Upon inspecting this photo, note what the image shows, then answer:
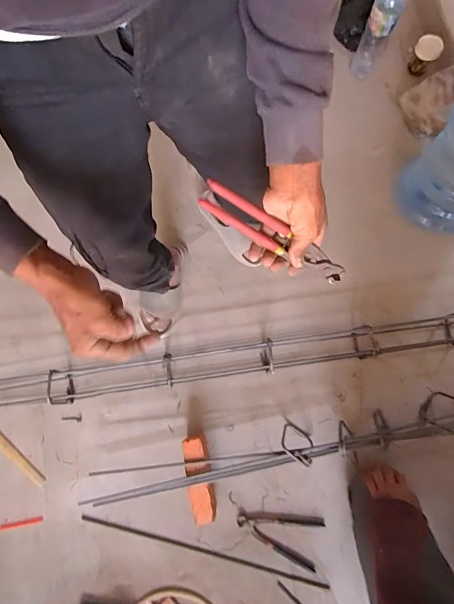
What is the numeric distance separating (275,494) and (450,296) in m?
0.740

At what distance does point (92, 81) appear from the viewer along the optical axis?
1.297 ft

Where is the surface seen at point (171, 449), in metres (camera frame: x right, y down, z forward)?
(-0.143, 0.381, 0.942)

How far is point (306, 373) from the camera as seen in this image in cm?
101.6

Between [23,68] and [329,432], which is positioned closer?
[23,68]

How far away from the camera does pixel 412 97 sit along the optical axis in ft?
3.775

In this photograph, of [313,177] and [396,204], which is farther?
[396,204]

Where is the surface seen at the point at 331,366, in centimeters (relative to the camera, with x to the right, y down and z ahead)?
(29.2, 18.2, 102.0)

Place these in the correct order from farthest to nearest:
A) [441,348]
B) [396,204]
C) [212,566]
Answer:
[396,204]
[441,348]
[212,566]

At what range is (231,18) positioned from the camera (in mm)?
389

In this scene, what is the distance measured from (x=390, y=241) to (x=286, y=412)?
59.0 cm

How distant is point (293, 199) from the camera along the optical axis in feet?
1.358

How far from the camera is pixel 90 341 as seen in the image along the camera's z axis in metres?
0.401

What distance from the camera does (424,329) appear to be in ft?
3.401

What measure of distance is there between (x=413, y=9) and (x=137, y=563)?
1.883 metres

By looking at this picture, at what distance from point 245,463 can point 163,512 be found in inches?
9.55

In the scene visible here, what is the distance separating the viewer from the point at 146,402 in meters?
0.982

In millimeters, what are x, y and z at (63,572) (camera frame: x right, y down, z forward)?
(-395, 656, 885)

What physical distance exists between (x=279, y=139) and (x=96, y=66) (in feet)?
0.678

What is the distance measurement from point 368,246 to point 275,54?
829 mm

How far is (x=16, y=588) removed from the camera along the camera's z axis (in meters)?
0.897

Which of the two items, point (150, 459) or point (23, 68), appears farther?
point (150, 459)

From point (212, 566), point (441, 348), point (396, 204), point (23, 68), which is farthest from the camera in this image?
point (396, 204)
